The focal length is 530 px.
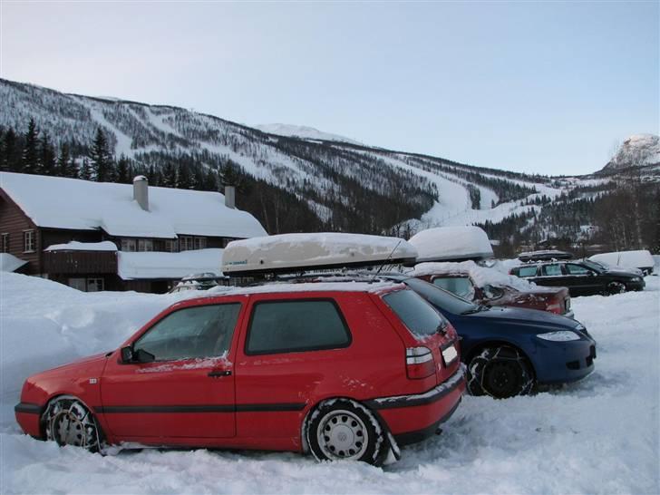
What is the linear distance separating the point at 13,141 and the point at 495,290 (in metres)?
78.8

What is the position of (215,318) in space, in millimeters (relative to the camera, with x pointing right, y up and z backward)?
(-1041, -646, -4852)

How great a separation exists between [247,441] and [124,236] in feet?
120

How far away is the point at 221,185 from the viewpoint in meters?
79.6

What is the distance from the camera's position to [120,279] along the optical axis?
36.6 meters

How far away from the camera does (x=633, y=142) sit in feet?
210

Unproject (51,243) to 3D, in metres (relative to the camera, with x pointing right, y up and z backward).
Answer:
(-18.59, 0.27, -35.66)

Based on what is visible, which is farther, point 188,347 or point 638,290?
point 638,290

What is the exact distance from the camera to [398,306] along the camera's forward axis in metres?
4.62

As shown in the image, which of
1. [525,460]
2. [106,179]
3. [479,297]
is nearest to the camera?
[525,460]

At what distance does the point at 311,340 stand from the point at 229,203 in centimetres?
4638

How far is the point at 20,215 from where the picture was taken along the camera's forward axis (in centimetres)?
3631

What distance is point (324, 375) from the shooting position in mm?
4254

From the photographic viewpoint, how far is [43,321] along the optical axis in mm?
7465

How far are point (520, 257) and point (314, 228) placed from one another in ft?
140

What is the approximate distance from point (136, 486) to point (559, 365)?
4490 millimetres

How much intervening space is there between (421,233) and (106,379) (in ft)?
35.3

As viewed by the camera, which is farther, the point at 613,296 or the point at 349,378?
the point at 613,296

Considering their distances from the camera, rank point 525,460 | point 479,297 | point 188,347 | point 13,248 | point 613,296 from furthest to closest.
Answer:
point 13,248, point 613,296, point 479,297, point 188,347, point 525,460

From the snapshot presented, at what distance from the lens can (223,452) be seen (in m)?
4.75

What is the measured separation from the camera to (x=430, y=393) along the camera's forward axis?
420cm

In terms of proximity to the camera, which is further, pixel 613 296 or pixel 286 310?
pixel 613 296

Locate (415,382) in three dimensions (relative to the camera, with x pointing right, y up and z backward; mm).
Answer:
(664, -1044, -4145)
